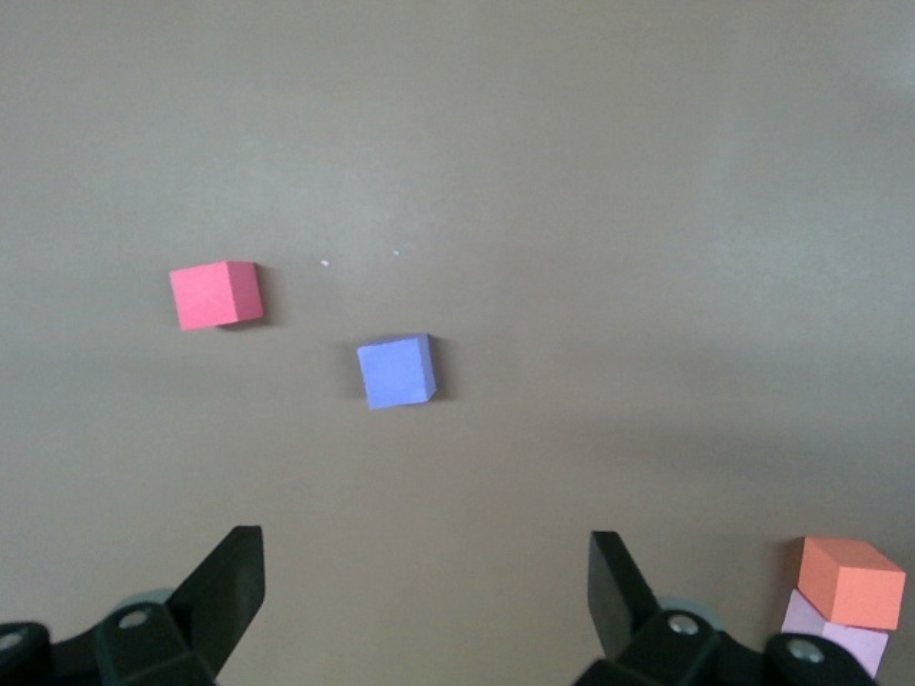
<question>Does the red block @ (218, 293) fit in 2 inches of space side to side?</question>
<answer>No.</answer>
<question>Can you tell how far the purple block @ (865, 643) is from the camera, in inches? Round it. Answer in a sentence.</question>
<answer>From where the picture was taken, the purple block @ (865, 643) is about 21 inches away.</answer>
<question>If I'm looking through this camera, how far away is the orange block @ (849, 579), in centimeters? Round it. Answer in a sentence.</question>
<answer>The z-distance from the camera to the orange block @ (849, 579) is 52 centimeters.</answer>
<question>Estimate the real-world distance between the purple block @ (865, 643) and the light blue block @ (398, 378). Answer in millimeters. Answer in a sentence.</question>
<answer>A string stretched from the purple block @ (865, 643) to the light blue block @ (398, 378) would measure 516 millimeters.</answer>
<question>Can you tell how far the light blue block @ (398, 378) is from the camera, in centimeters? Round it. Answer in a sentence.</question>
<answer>The estimated depth of the light blue block @ (398, 378) from the camera is 54 centimeters.</answer>
